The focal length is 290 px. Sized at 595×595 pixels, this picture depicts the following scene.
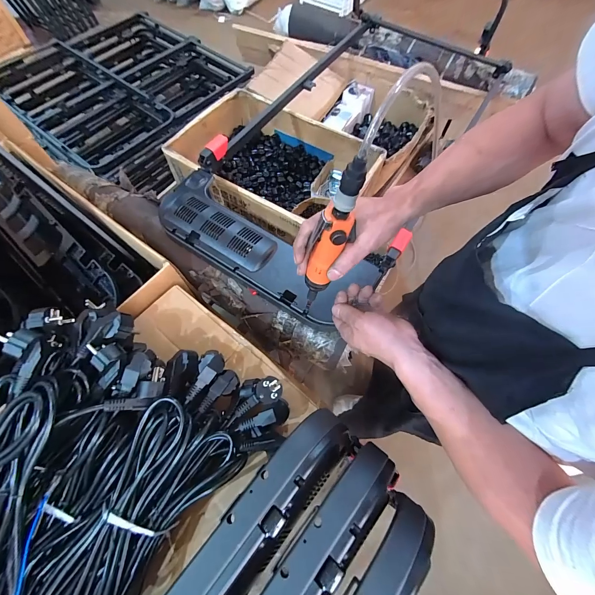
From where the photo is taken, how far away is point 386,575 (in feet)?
0.91

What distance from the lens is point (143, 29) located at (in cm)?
186.1

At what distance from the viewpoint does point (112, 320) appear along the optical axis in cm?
37.2

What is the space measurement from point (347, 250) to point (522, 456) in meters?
0.30

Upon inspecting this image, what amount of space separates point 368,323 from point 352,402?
3.106ft

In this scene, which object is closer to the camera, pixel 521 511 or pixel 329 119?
pixel 521 511

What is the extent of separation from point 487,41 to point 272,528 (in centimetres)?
137.3

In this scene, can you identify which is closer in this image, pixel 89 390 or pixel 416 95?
pixel 89 390

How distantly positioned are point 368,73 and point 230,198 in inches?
26.44

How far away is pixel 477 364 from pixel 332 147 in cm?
74.0

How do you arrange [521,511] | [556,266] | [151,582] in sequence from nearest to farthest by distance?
[556,266] < [521,511] < [151,582]

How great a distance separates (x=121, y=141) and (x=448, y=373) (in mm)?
2002

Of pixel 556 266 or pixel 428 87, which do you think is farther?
pixel 428 87

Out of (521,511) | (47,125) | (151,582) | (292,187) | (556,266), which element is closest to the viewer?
(556,266)

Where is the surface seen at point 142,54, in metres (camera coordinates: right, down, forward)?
(-1.040, -1.632, 1.952)

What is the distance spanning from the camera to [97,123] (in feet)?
5.26

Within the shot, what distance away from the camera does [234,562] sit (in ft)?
0.90

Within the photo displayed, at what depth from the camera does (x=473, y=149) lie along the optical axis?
1.264 ft

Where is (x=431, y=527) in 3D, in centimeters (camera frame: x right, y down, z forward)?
(14.4, 24.8, 31.2)

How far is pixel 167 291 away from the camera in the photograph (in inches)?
20.46

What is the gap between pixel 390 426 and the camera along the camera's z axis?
611 mm

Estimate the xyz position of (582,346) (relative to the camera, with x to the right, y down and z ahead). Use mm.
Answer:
(213, 37, 217)

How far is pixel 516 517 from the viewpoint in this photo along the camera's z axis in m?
0.30
